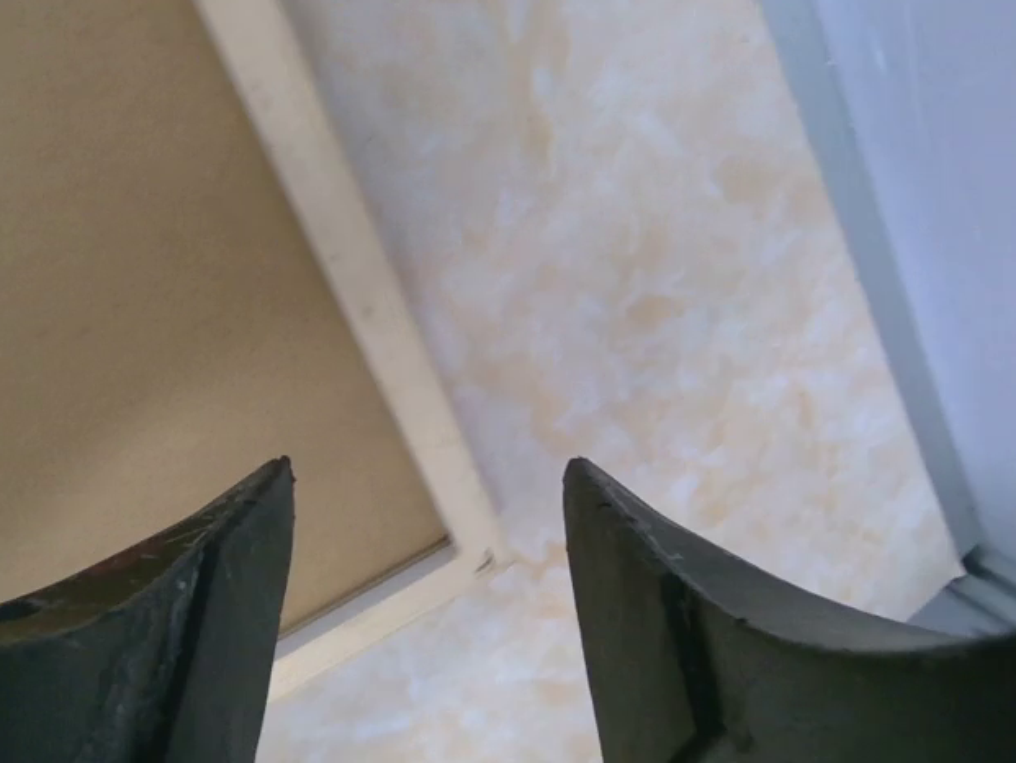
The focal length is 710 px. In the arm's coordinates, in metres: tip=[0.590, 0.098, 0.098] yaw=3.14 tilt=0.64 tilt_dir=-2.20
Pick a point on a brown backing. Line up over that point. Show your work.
Brown backing: at (56, 341)
Spot straight below the gripper: (339, 368)
Gap right in the image ≈ -0.072 m
Gap up in the image ≈ 0.016 m
Image right, in the arm's axes = (cos(yaw), sin(yaw)) = (cos(3.14), sin(3.14)) = (-1.000, 0.002)
Image up, in the arm's axes = (-sin(yaw), cos(yaw)) = (-0.002, -1.000)
Move = gap right × image right + gap up × image up = -0.072 × (-1.000, 0.002) + 0.016 × (-0.002, -1.000) = (0.072, -0.016) m
New position = tip + move = (0.590, 0.098) + (0.072, -0.016) = (0.662, 0.082) m
Distance to move = √(0.072² + (-0.016)²) = 0.074 m
Lined up already (within 0.02 m)? 0.074 ≥ 0.02, so no
